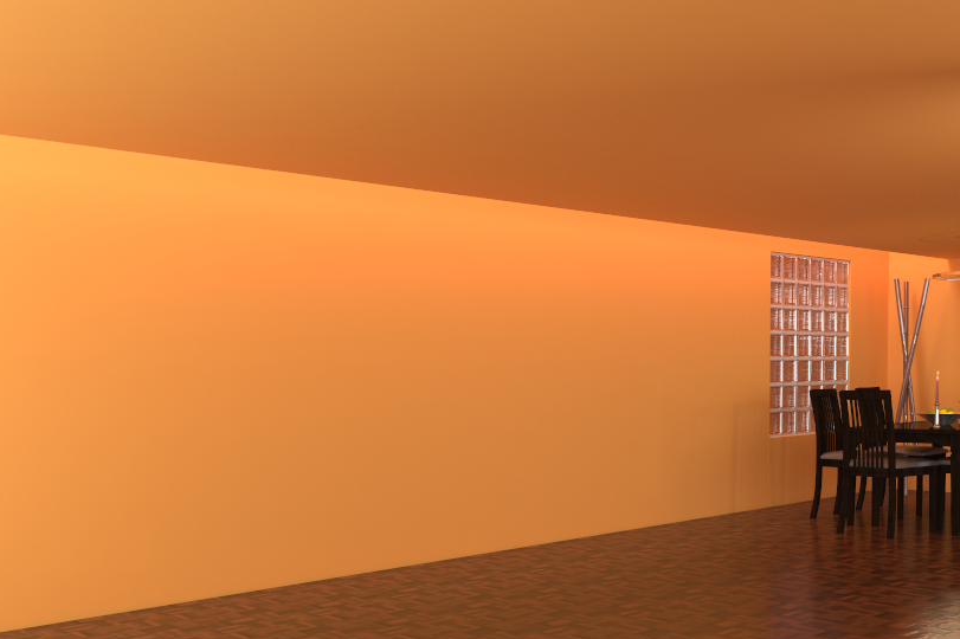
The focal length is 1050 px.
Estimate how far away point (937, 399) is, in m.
5.98
